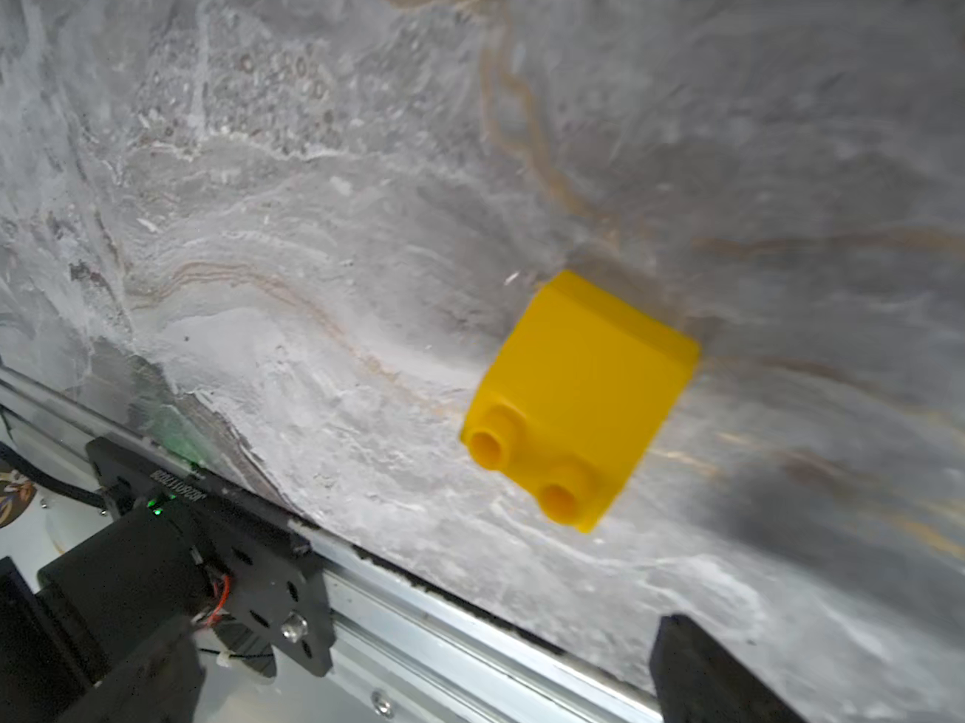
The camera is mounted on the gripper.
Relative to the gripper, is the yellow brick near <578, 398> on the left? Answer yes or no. No.
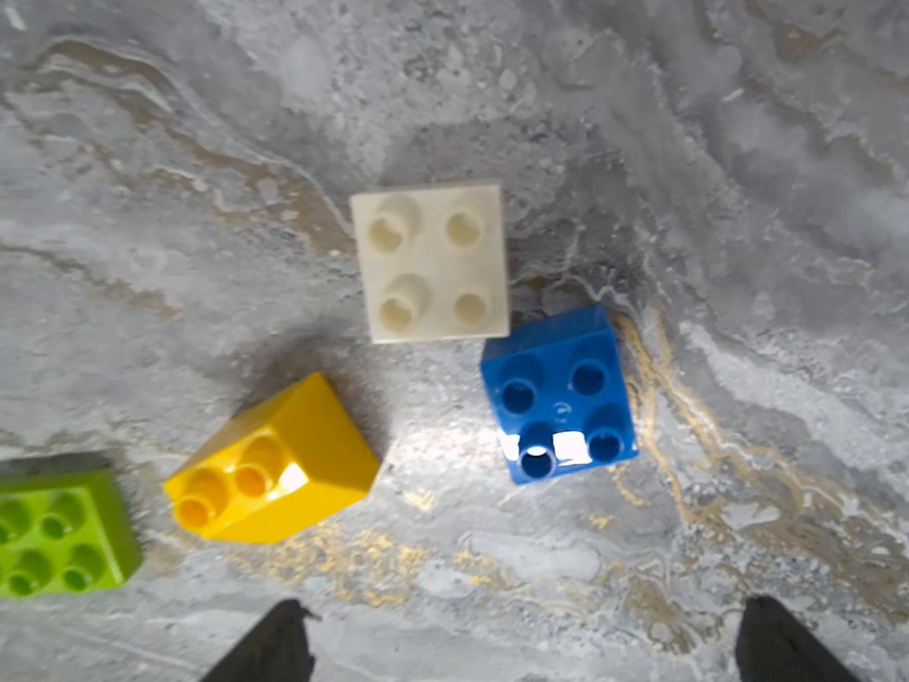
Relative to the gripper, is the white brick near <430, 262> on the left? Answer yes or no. Yes.
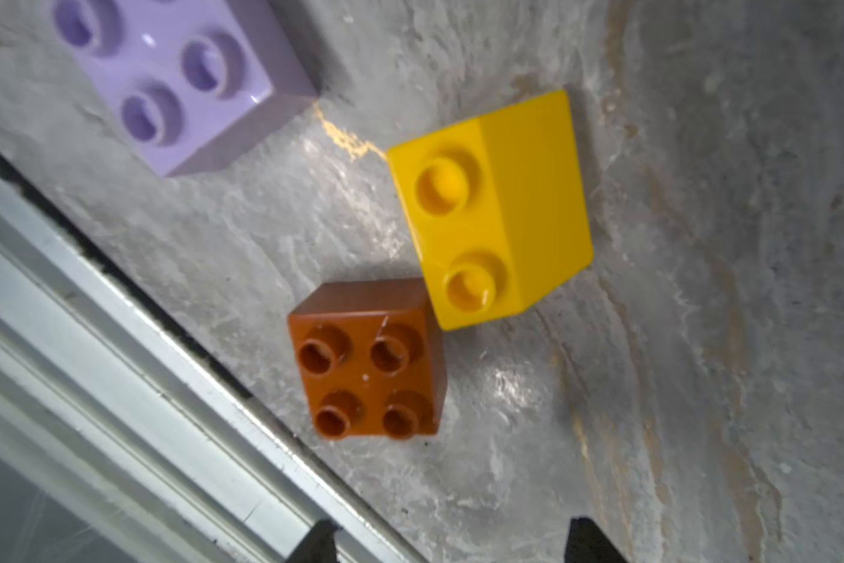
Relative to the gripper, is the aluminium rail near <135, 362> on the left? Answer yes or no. Yes.
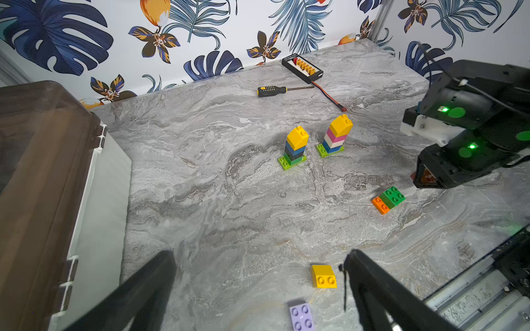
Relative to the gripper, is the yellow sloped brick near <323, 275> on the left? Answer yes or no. No.
